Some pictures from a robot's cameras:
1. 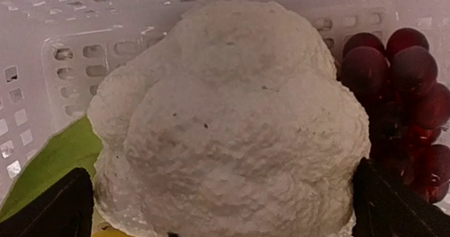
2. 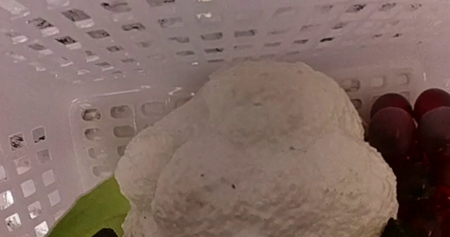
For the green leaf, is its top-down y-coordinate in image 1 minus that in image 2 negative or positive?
negative

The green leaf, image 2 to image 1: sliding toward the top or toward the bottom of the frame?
toward the top

